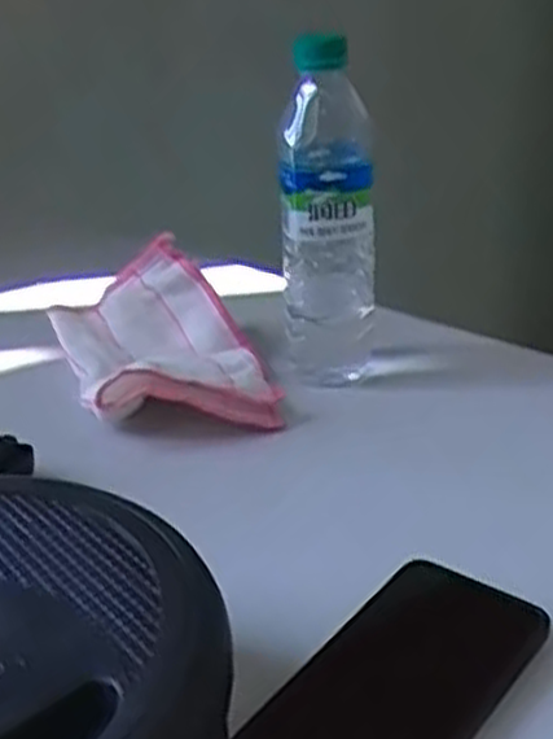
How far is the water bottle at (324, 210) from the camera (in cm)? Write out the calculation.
Opposite edges: (322, 33), (331, 384)
True size ≈ 22.8 cm
Size in pixels = √((331 - 322)² + (384 - 33)²) = 351 px
Focal length ≈ 980 px
Depth = focal length × true size / size in pixels = 980 × 22.8 / 351 = 63.7 cm
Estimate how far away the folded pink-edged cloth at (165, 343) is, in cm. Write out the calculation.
Opposite edges: (156, 237), (280, 428)
True size ≈ 15.7 cm
Size in pixels = √((280 - 156)² + (428 - 237)²) = 228 px
Depth = focal length × true size / size in pixels = 980 × 15.7 / 228 = 67.5 cm
